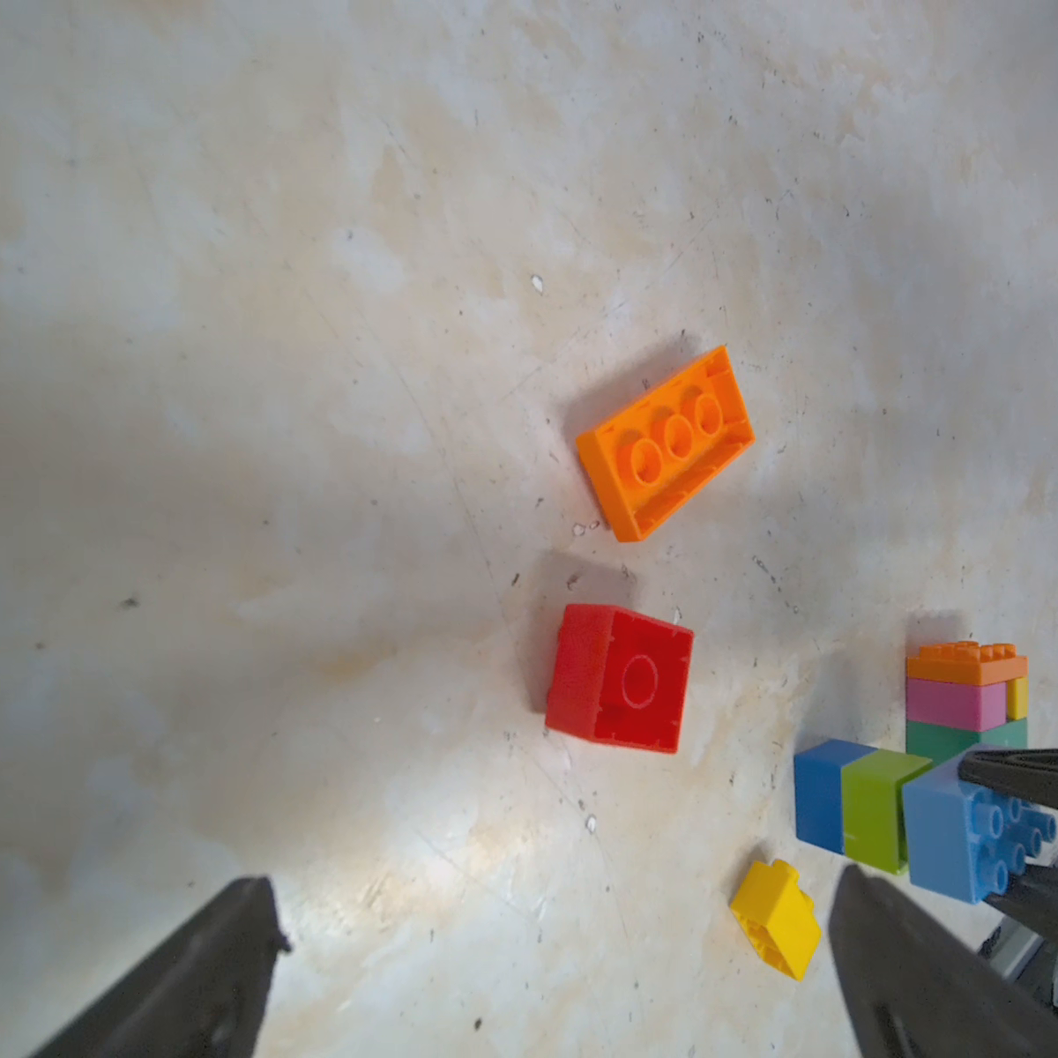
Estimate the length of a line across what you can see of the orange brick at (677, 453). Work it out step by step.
Physical size ~ 3.2 cm
Opposite edges: (642, 398), (700, 489)
Size in pixels = sqrt((700 - 642)**2 + (489 - 398)**2) = 108 px
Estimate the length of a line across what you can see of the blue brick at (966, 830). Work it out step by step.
Physical size ~ 3.6 cm
Opposite edges: (927, 888), (993, 792)
Size in pixels = sqrt((993 - 927)**2 + (888 - 792)**2) = 116 px
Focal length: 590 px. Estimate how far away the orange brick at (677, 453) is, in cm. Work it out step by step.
Depth = focal length * physical size / size in pixels = 590 * 3.2 / 108 = 17.5 cm
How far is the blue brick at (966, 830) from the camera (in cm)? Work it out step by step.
Depth = focal length * physical size / size in pixels = 590 * 3.6 / 116 = 18.3 cm
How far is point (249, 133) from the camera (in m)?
0.119
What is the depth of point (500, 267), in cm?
15.4
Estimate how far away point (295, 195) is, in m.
0.125
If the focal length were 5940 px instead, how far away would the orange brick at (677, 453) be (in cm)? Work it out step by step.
Depth = focal length * physical size / size in pixels = 5940 * 3.2 / 108 = 176.0 cm
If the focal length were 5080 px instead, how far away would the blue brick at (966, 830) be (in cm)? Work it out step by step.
Depth = focal length * physical size / size in pixels = 5080 * 3.6 / 116 = 157.7 cm
